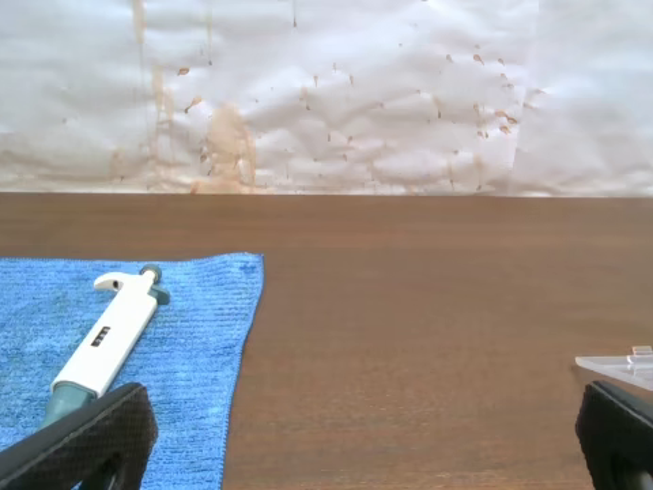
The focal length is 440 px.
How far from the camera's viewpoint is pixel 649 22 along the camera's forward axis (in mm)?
529

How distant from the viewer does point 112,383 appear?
32.2cm

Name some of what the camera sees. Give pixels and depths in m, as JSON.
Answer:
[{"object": "cracked white wall", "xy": [365, 94], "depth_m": 0.569}]

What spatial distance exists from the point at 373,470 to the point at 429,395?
0.240 feet

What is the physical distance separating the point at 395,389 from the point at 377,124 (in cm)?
37.8

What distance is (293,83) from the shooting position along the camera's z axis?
0.564 metres

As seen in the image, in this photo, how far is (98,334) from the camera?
0.332m

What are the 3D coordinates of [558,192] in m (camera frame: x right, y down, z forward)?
(0.343, -0.077, 0.629)

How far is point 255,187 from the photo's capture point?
0.626 m

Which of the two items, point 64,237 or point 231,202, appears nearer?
point 64,237

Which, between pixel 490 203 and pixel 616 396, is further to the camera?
pixel 490 203

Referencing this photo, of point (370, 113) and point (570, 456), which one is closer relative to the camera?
point (570, 456)

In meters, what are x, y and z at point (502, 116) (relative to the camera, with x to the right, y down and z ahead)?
(0.238, -0.173, 0.579)

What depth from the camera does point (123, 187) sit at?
62.4cm

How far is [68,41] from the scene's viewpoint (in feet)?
1.766

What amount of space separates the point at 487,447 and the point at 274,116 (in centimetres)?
46.1

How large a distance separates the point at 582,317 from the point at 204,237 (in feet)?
1.315

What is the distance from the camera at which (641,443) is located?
68 mm
